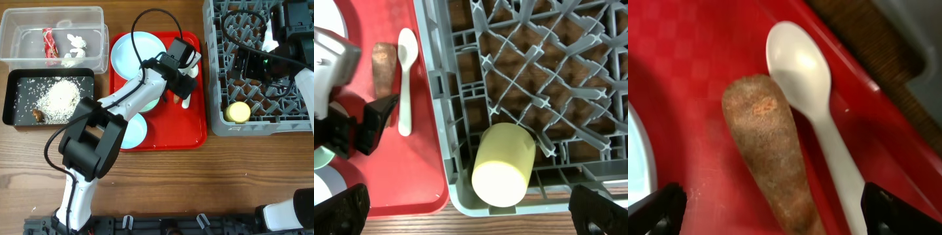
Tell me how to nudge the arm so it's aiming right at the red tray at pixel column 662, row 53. Shift 7.3 cm to the left and 4.9 cm up.
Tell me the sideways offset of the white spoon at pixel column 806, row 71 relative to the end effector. Probably 2.0 cm to the right.
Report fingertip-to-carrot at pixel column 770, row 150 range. The gap is 2.0 cm.
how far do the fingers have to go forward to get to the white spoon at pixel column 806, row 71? Roughly 5.4 cm ahead of the tips.
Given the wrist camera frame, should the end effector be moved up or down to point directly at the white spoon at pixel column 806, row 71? Go up to aim at the white spoon at pixel column 806, row 71.
